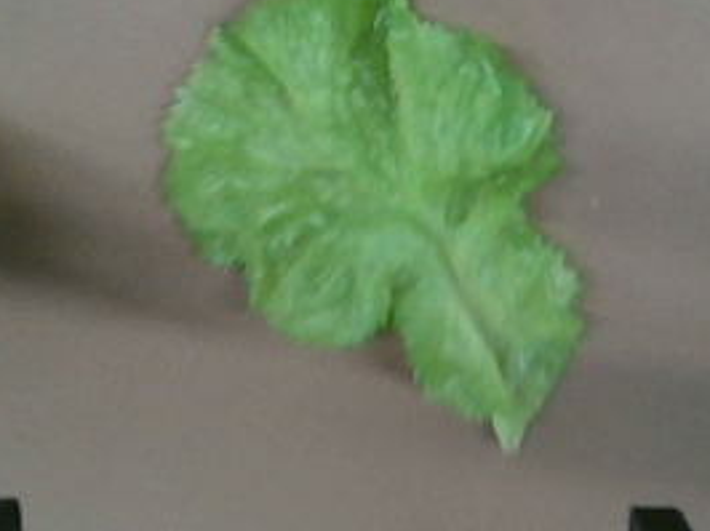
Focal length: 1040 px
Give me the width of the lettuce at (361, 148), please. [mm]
142 mm
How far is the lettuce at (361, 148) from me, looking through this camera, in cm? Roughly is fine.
32 cm
